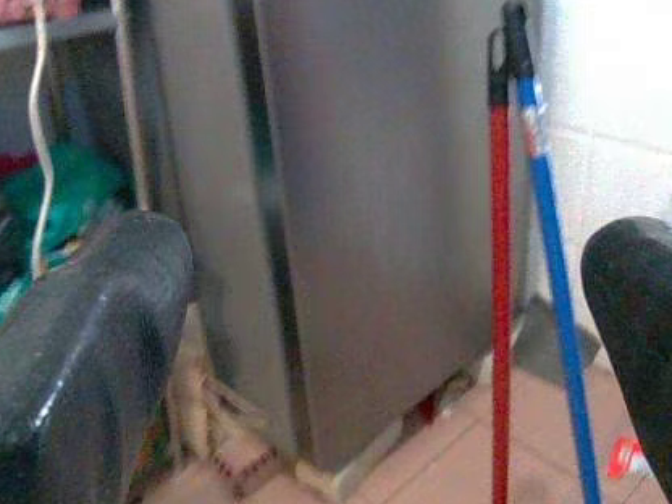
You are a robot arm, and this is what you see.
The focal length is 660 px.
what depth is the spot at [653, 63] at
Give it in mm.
Approximately 1085 mm

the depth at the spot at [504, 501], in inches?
Approximately 34.4 in

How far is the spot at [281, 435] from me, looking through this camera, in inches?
Approximately 44.2 in

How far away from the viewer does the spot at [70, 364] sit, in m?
Approximately 0.064 m

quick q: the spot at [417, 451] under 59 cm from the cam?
No

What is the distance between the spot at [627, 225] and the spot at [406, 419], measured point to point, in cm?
Approximately 121.6 cm

